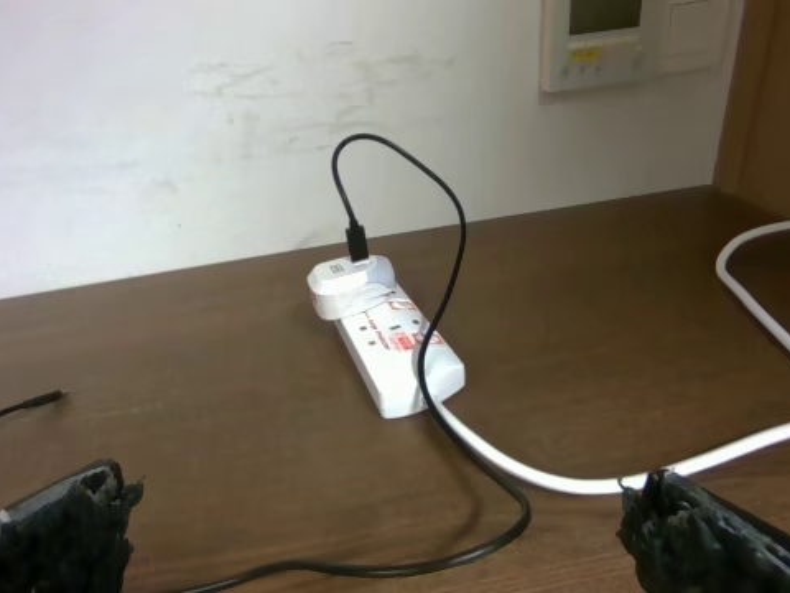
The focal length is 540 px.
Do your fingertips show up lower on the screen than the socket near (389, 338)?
Yes.
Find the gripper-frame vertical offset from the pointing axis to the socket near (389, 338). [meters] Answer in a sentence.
Move 0.126m down.
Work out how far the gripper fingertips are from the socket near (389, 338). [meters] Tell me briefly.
0.310m.
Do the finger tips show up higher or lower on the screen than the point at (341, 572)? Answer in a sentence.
In the image, the finger tips appear higher than the point at (341, 572).
